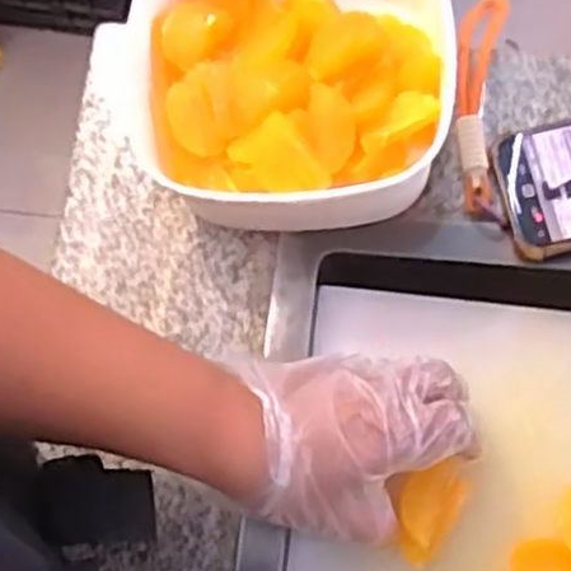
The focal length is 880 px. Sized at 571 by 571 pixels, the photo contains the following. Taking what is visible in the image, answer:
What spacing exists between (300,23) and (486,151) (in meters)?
0.122

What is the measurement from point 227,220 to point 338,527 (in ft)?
0.656

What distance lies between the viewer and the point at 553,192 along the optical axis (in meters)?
0.479

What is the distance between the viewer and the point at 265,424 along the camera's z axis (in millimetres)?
383

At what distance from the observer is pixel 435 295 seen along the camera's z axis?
19.64 inches

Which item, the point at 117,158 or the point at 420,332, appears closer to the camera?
the point at 420,332

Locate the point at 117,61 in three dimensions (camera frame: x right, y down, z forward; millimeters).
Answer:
(-97, -130, 558)

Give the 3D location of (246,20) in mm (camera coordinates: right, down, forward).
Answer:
(-21, -154, 547)

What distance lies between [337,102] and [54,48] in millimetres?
1392

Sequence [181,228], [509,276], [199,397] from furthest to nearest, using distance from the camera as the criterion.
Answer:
[181,228]
[509,276]
[199,397]

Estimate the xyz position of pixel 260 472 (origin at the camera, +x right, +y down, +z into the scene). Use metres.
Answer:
(-0.011, 0.082, 0.379)

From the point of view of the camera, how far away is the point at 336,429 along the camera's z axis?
15.13 inches

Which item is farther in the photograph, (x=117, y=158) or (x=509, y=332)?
(x=117, y=158)

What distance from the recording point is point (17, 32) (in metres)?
1.756

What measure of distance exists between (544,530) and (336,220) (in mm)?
209

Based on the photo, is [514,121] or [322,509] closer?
[322,509]

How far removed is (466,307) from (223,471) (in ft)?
0.611

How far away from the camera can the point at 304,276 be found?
49.9cm

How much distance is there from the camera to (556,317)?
0.489 metres

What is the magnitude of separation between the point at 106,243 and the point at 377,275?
0.159 m

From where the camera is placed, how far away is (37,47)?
1.756m

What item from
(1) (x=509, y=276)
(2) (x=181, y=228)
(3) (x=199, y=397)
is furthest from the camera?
(2) (x=181, y=228)

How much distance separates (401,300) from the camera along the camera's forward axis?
0.500 m
